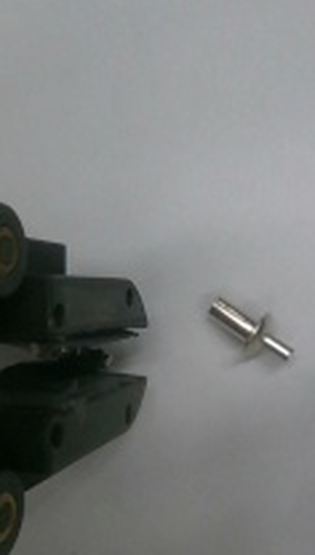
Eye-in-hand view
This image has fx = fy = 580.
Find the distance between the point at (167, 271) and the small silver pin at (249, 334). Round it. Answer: 0.02m
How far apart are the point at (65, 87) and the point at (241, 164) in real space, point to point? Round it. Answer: 0.04m
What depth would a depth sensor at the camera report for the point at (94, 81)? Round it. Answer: 0.12m
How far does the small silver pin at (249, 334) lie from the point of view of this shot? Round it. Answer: 0.11m
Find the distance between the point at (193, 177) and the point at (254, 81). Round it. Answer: 0.02m
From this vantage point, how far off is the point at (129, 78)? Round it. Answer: 0.12m
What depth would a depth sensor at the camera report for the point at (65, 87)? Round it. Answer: 0.12m
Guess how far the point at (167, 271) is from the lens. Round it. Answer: 0.11m
